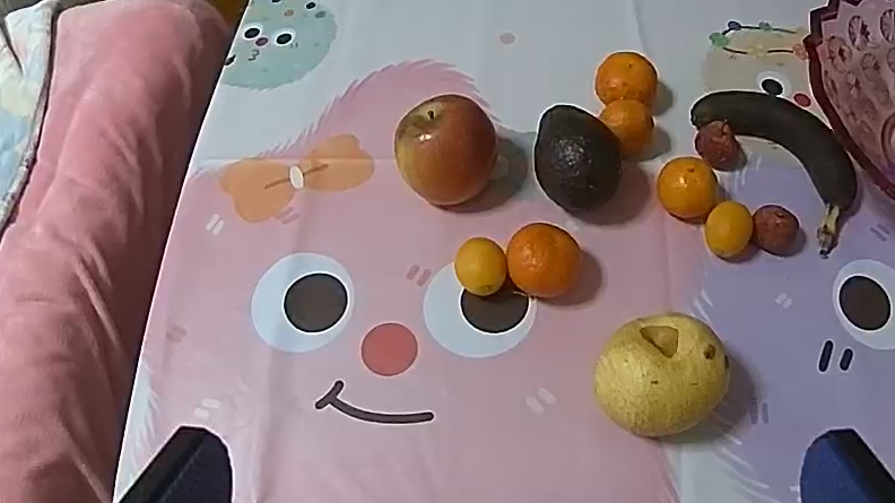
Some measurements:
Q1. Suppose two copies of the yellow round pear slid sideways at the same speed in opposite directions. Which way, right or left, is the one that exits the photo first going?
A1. right

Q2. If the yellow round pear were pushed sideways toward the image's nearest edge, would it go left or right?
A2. right

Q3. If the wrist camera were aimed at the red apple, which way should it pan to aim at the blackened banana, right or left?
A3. right

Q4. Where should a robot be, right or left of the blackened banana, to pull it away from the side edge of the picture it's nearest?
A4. left

